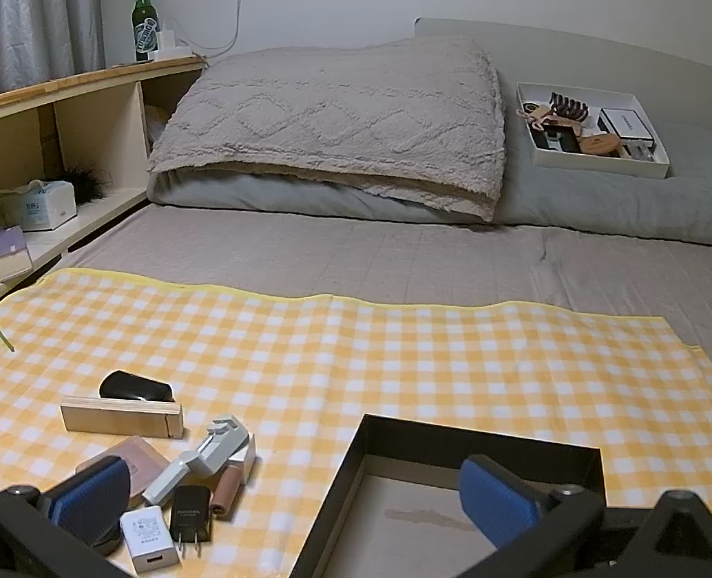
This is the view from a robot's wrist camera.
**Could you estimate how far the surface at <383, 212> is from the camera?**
~100cm

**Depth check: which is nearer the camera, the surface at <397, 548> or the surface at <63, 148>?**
the surface at <397, 548>

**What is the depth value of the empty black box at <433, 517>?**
~38cm

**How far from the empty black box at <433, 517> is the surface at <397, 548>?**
~4cm

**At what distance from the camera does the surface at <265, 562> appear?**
~34cm

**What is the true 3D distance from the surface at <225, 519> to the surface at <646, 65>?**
~136cm

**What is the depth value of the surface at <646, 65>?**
~109cm

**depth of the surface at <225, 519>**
~38cm

